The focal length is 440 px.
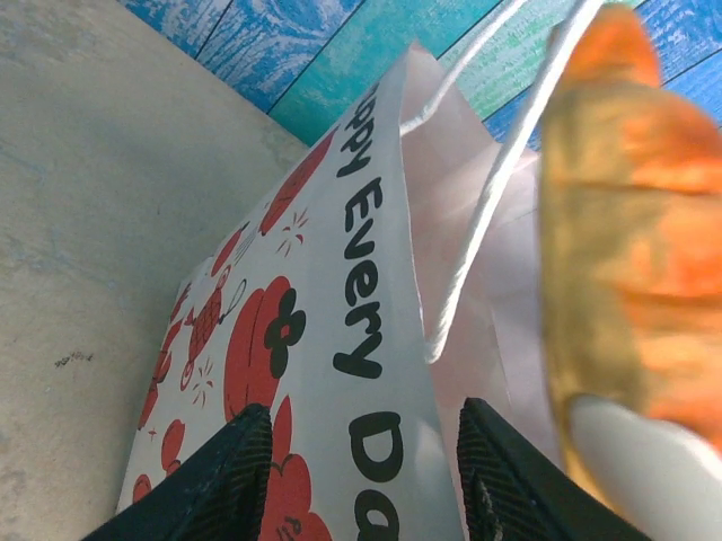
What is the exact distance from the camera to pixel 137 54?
16.30 inches

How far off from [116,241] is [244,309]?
20.2cm

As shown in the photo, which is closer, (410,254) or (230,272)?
(410,254)

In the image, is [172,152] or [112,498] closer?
[112,498]

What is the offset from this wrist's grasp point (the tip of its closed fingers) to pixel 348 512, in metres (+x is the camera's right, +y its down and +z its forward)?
(-0.004, 0.024, 0.009)

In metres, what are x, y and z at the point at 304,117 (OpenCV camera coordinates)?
(-0.071, -0.185, 0.530)

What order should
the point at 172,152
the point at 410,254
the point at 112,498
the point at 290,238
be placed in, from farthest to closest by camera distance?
1. the point at 172,152
2. the point at 112,498
3. the point at 290,238
4. the point at 410,254

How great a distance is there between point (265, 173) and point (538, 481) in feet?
1.473

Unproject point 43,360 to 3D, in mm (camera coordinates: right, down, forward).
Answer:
(-197, 55, 269)

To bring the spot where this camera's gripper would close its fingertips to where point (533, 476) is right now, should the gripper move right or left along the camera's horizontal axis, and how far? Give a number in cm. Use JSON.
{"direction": "right", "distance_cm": 2.3}

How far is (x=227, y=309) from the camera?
20.1 centimetres

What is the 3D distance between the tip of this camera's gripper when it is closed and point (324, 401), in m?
0.029

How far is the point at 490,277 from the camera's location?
0.237 m

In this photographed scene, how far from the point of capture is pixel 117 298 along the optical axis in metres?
0.314

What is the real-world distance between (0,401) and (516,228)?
304 mm

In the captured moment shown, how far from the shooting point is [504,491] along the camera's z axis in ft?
0.219

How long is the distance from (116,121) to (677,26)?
20.83 inches

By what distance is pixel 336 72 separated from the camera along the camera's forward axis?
0.485 m

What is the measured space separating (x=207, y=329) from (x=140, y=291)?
5.67 inches

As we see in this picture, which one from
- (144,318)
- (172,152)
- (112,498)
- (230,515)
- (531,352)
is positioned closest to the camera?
(230,515)

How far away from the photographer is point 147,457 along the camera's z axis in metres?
0.222

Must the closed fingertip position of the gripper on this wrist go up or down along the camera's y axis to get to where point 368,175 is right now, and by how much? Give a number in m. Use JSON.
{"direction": "up", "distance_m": 0.064}

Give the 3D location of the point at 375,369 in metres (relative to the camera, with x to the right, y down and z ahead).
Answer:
(0.003, 0.025, 0.111)

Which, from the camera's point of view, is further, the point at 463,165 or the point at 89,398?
the point at 89,398

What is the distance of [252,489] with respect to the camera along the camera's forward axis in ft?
0.265

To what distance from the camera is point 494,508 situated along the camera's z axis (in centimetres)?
7.3

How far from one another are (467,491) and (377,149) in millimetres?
103
